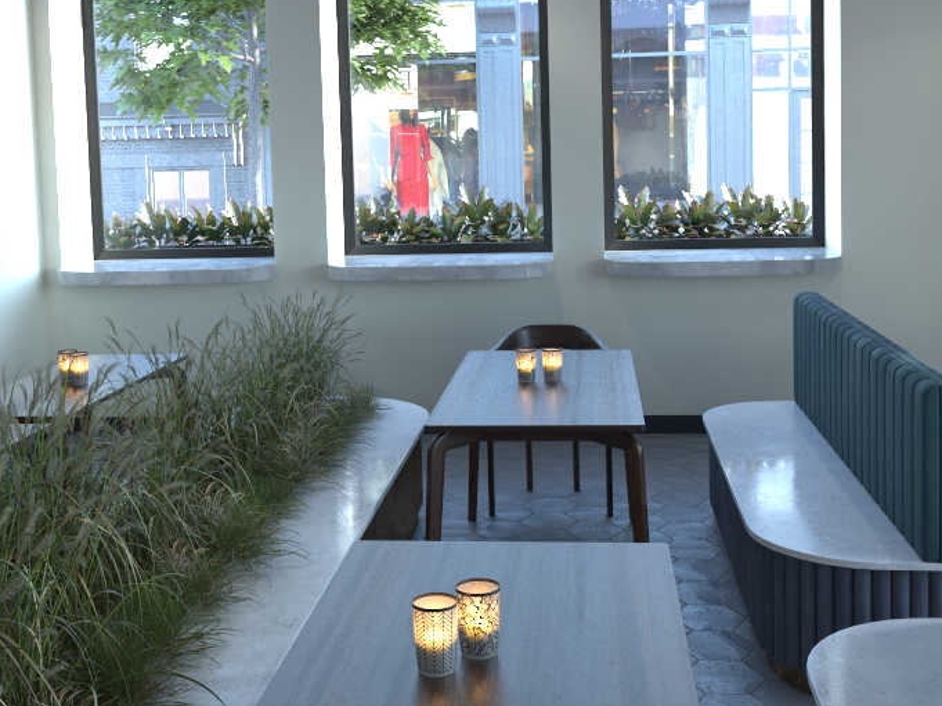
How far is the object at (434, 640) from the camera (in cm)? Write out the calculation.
Edges: (434, 592), (434, 677)
Real size ≈ 14.2 cm
Apparent size = 677 − 592 = 85 px
Focal length ≈ 1230 px
Distance from the camera = focal length × real size ÷ apparent size = 1230 × 14.2 ÷ 85 = 205.5 cm
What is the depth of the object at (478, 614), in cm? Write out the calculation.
Edges: (476, 578), (479, 660)
Real size ≈ 14.3 cm
Apparent size = √((479 − 476)² + (660 − 578)²) = 82 px
Distance from the camera = focal length × real size ÷ apparent size = 1230 × 14.3 ÷ 82 = 214.5 cm
